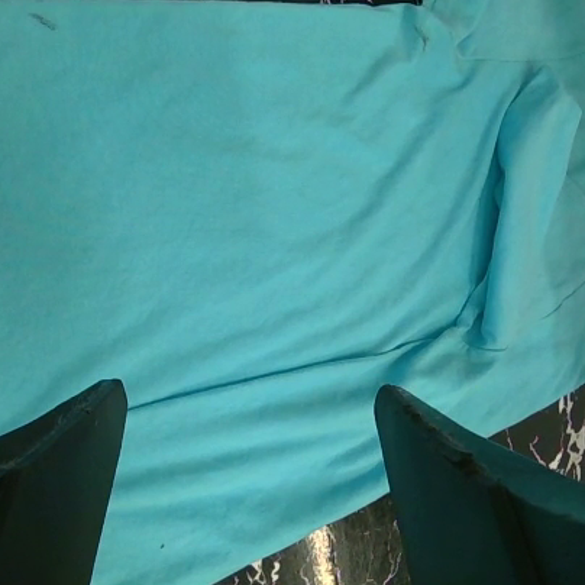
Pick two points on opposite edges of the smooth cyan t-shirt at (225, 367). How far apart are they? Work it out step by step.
Physical size ≈ 30.1 cm
Endpoints: (212, 2), (233, 571)
Size in pixels = sqrt((233 - 212)^2 + (571 - 2)^2) = 569 px
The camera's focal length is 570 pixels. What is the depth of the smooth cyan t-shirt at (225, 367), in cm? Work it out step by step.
Depth = focal length * physical size / size in pixels = 570 * 30.1 / 569 = 30.2 cm
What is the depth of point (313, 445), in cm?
33.9
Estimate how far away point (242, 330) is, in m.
0.305
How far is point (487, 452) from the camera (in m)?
0.096
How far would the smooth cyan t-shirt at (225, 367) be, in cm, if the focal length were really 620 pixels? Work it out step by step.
Depth = focal length * physical size / size in pixels = 620 * 30.1 / 569 = 32.8 cm
